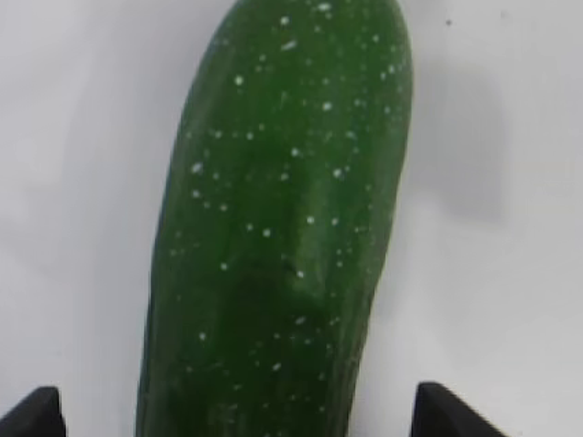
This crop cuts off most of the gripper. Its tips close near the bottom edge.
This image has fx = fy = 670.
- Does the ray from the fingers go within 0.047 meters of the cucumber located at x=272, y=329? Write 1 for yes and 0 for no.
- 1
